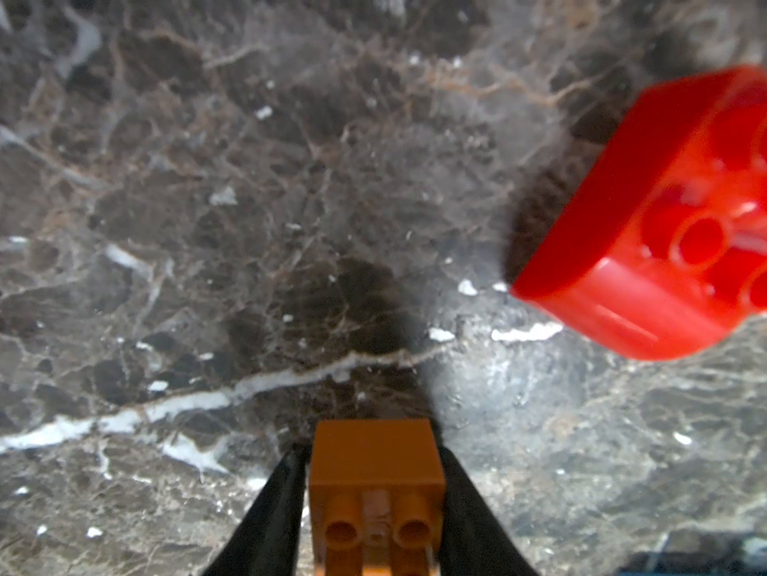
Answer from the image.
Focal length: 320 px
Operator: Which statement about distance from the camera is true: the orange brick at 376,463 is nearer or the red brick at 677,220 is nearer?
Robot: the red brick is nearer
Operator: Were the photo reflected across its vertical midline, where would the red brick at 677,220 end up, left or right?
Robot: left
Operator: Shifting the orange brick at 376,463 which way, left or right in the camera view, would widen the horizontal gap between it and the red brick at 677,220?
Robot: left
